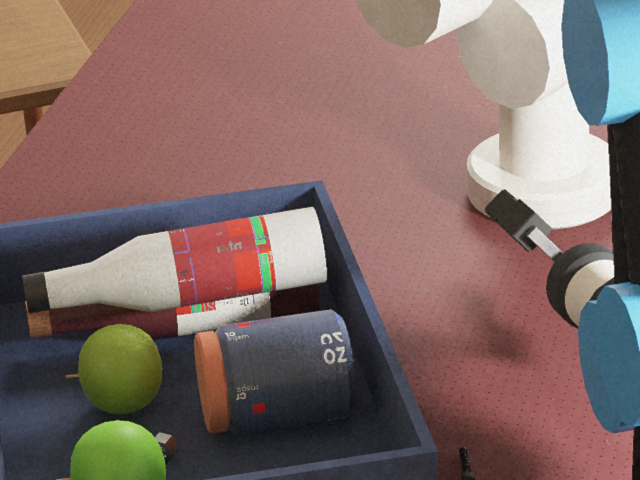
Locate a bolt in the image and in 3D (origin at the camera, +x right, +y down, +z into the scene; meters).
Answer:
[465,465], at (0.105, 0.163, 1.540)

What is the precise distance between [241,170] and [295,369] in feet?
1.463

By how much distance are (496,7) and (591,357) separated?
0.434 meters

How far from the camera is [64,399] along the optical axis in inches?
64.73

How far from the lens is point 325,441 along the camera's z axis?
1580 mm

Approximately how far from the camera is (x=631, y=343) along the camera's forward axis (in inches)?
51.26

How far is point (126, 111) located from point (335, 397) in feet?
1.992

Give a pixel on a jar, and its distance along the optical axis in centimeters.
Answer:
(275, 372), 154.8 centimeters

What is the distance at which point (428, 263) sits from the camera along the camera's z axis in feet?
5.915

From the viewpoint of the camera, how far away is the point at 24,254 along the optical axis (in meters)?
1.751

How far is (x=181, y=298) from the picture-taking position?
5.360 feet

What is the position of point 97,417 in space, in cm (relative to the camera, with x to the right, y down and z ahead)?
(-17.0, 13.5, 162.1)

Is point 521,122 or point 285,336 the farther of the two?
point 521,122

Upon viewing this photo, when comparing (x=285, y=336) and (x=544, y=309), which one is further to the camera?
(x=544, y=309)

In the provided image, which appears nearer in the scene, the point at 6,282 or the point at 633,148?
the point at 633,148

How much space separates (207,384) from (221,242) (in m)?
0.134

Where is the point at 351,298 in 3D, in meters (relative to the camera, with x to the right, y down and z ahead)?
(0.025, 0.046, 1.661)

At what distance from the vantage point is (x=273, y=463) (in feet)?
5.115

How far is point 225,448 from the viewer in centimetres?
157.8
